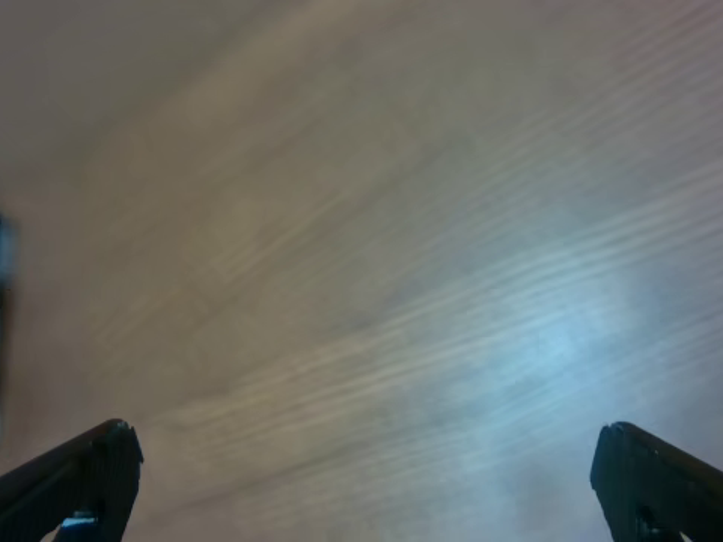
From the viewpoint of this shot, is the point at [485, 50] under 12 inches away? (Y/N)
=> N
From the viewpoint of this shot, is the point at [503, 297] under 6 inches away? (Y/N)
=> N
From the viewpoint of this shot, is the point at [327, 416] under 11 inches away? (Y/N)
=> N
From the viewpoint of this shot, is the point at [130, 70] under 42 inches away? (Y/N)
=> Y
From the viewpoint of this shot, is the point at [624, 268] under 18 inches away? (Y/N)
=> Y
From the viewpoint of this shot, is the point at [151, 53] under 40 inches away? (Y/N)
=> Y
